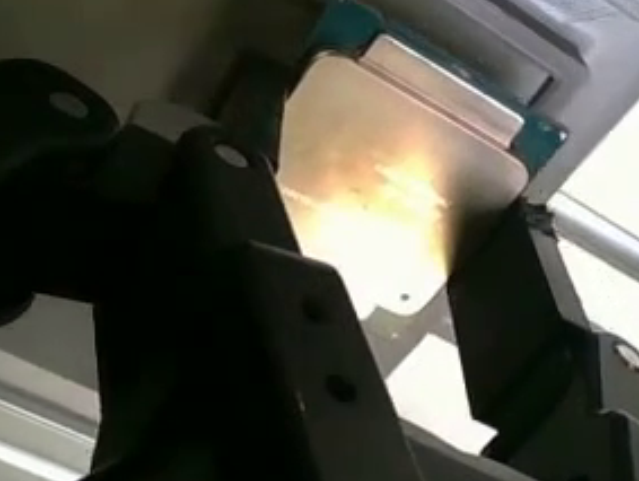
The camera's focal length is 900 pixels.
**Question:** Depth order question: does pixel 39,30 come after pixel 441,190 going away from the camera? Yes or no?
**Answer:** Yes.

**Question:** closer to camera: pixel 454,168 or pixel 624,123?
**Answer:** Pixel 454,168.

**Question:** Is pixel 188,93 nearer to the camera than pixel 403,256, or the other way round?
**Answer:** Pixel 403,256.

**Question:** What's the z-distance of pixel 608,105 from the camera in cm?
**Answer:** 17.5 centimeters.

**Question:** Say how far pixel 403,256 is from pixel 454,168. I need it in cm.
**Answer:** 1.9 centimeters.

